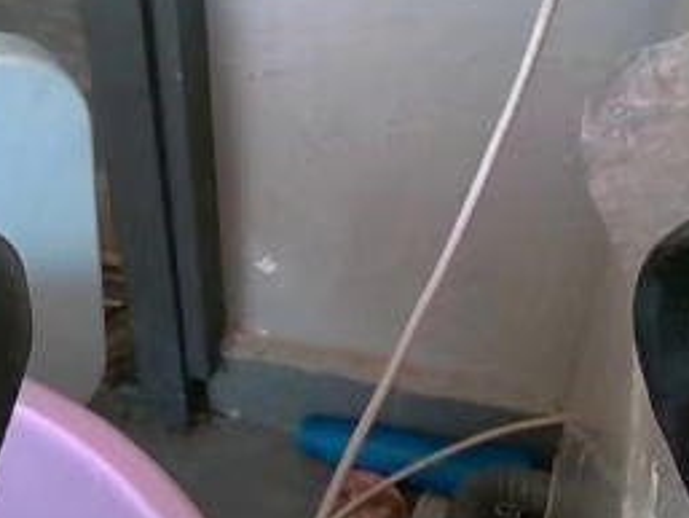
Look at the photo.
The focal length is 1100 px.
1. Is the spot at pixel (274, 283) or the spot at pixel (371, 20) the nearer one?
The spot at pixel (371, 20)
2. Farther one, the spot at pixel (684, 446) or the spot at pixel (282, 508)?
The spot at pixel (282, 508)
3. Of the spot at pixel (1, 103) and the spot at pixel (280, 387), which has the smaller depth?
The spot at pixel (1, 103)
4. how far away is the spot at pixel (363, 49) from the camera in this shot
827 mm
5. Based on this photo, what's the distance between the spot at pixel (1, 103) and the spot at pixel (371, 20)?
444 mm
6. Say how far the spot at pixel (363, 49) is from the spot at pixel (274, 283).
256 mm
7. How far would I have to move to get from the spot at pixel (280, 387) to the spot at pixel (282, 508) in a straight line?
111 mm
